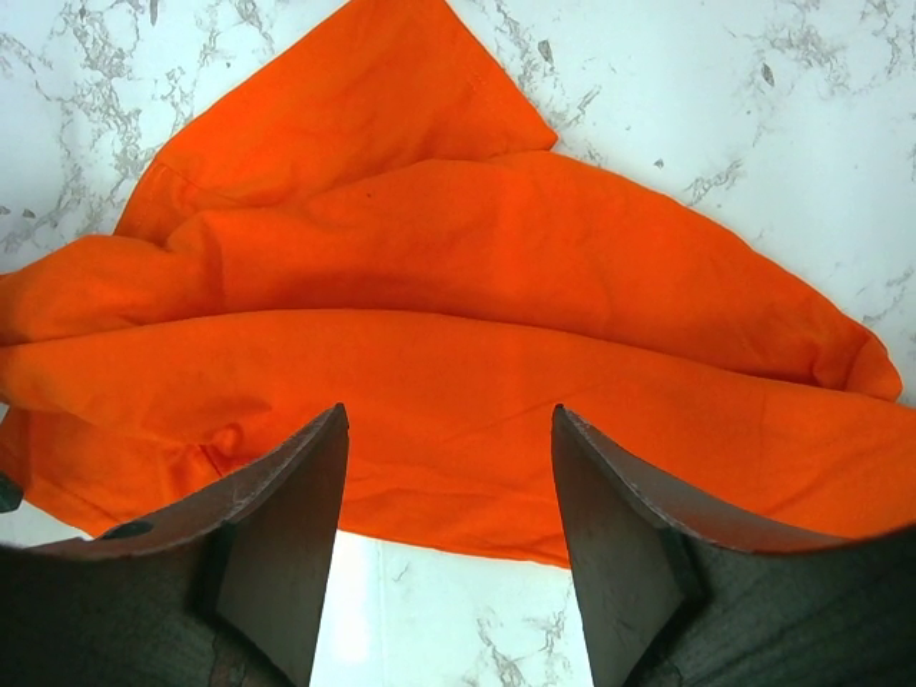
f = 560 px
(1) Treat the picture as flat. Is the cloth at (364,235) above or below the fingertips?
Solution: Above
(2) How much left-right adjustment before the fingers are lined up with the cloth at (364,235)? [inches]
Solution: Left 1.9 inches
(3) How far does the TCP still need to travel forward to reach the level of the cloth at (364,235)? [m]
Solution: About 0.169 metres
